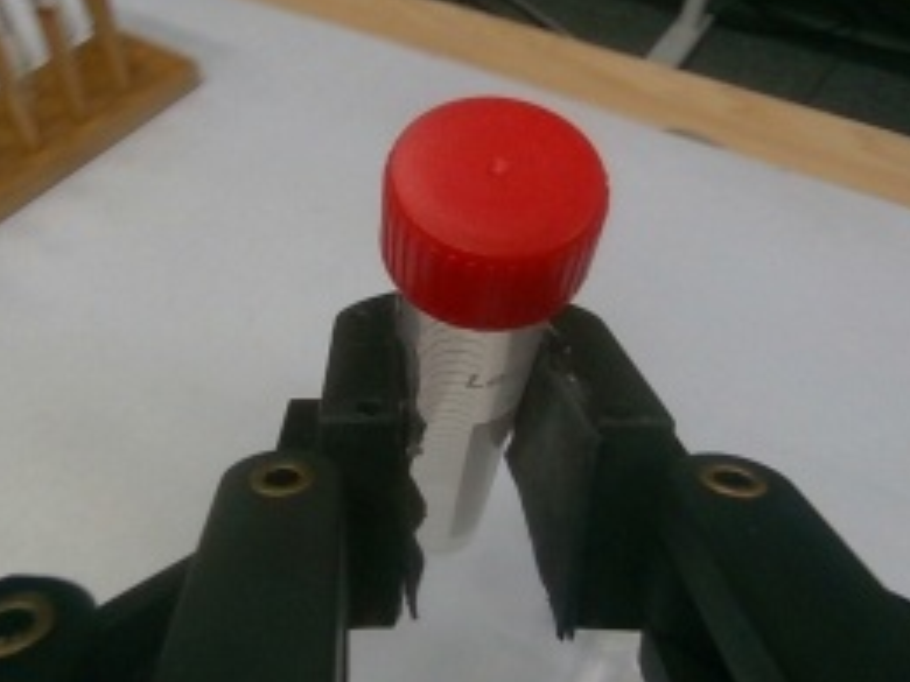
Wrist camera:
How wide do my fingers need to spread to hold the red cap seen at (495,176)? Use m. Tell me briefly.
The span of the red cap seen at (495,176) from edge to edge is 0.019 m.

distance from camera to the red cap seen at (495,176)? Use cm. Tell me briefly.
The red cap seen at (495,176) lies at roughly 6.5 cm from the camera.

